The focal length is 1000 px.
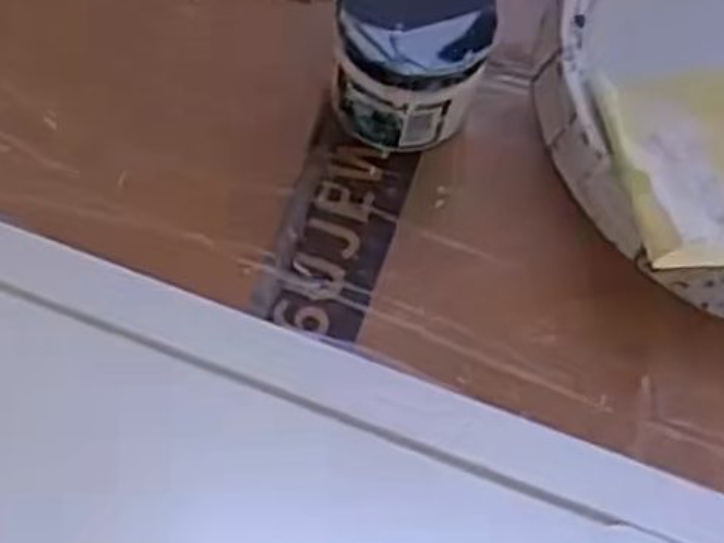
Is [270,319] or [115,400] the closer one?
[115,400]

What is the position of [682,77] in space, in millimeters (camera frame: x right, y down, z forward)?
(183, -111, 583)

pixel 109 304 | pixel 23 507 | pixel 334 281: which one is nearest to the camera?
pixel 23 507

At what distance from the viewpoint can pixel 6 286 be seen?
467 millimetres

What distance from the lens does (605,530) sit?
474mm

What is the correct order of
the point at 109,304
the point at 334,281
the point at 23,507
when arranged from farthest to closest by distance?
the point at 334,281 > the point at 109,304 > the point at 23,507

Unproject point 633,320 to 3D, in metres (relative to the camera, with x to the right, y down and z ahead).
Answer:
(0.145, 0.026, 0.541)

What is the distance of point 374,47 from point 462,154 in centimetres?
10.1

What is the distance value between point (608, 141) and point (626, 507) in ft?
0.637

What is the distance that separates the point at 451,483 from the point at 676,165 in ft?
0.755

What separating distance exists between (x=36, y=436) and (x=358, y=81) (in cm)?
24.7

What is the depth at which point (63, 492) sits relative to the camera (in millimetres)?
450

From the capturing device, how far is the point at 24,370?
45.5 cm

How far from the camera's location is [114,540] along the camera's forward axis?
0.453 meters

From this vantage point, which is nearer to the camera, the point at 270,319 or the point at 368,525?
the point at 368,525

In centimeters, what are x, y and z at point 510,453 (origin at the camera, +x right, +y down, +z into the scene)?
(7.2, 8.9, 48.9)

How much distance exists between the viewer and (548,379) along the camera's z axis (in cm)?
52.8

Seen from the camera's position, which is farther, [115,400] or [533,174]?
[533,174]

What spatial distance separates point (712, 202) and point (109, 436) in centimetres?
34.4

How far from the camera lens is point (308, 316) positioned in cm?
52.5

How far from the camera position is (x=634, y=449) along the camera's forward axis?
51.9 cm

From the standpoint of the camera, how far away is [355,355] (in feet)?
1.693

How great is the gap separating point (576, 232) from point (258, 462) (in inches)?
8.80
